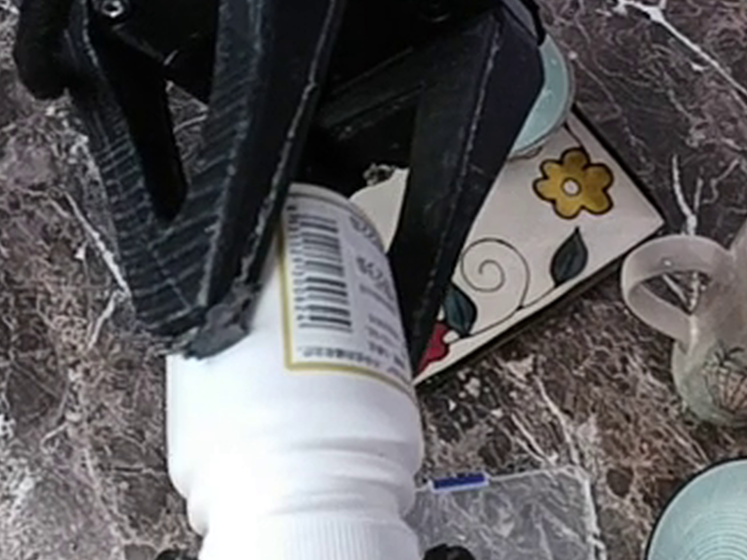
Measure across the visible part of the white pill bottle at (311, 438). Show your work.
Actual size ≈ 3.2 cm
Edge pixels: (168, 442), (420, 436)
Apparent size = √((420 - 168)² + (442 - 436)²) = 252 px
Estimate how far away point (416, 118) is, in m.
0.144
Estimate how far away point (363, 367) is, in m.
0.097
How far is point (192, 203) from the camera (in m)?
0.104
